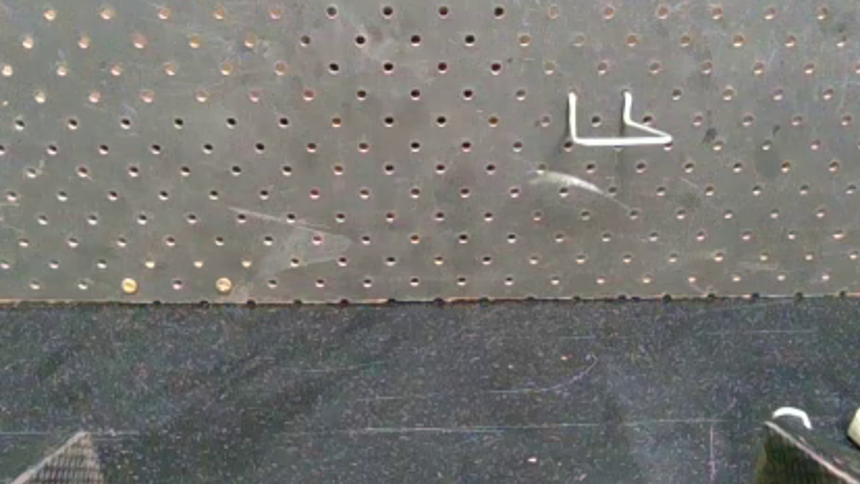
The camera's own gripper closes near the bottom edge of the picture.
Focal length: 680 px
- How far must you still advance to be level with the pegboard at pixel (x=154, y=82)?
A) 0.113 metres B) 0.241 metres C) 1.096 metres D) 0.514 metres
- B) 0.241 metres
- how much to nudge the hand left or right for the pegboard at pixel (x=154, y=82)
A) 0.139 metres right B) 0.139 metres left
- B) 0.139 metres left
